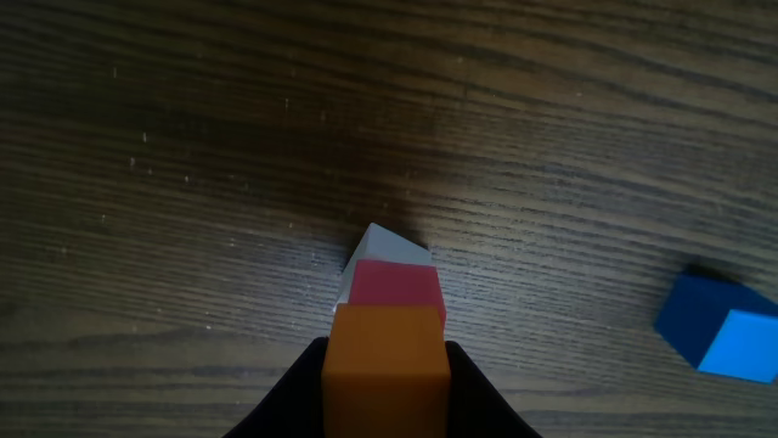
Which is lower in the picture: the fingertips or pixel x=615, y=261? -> The fingertips.
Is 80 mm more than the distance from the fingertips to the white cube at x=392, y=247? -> Yes.
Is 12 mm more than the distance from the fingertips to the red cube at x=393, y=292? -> No.
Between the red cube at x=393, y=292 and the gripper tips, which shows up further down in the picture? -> The gripper tips.
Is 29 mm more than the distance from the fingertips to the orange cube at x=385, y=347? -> Yes.
